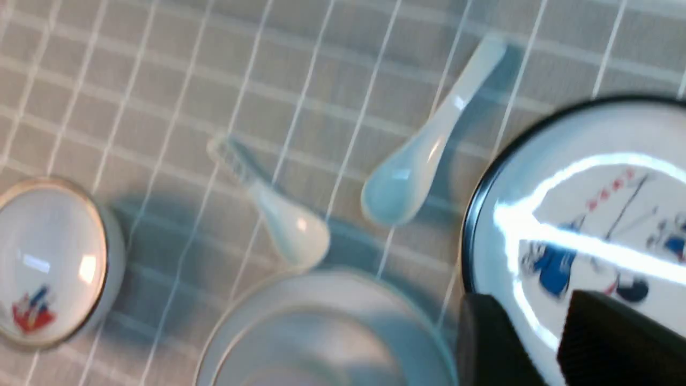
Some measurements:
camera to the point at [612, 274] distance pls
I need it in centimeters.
I'd say 28.8 cm.

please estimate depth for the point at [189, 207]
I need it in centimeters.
36.0 cm.

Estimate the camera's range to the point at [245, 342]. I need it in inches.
11.6 in, roughly.

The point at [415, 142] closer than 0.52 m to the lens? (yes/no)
Yes.

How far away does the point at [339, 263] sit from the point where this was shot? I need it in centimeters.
I'd say 32.9 cm.

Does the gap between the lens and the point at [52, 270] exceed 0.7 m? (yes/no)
No.

